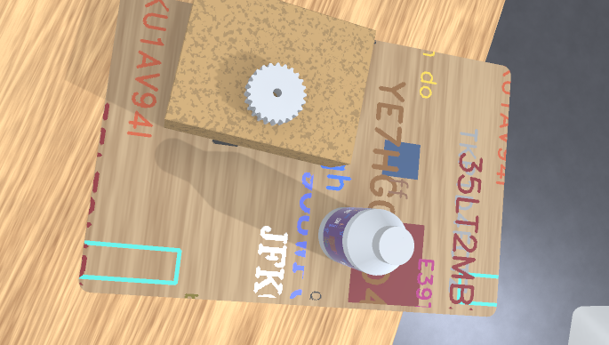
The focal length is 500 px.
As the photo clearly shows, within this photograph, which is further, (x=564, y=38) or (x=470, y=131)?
(x=564, y=38)

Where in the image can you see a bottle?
(365, 239)

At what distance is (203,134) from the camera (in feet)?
1.478

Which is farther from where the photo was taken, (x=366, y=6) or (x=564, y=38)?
(x=564, y=38)

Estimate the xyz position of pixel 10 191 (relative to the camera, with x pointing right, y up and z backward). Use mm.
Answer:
(-252, -16, -420)

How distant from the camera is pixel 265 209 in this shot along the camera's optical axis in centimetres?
48.1

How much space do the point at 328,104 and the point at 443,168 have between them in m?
0.166

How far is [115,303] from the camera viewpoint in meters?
0.440

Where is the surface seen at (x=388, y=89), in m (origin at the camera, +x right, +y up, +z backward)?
(0.088, 0.087, -0.523)

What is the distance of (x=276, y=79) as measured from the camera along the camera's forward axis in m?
0.414

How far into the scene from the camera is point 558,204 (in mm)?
1429

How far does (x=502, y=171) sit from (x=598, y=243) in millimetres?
1115

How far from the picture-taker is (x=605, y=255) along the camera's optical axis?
1.465m

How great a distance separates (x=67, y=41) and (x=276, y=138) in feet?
0.682

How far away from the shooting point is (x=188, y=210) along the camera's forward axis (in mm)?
461

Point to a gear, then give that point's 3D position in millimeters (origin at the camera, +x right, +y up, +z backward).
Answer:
(278, 85), at (-22, 72, -415)

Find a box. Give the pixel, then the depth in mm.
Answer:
[252, 42], 428 mm

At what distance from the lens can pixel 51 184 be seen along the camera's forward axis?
430mm

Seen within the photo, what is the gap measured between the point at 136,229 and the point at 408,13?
35.5 centimetres
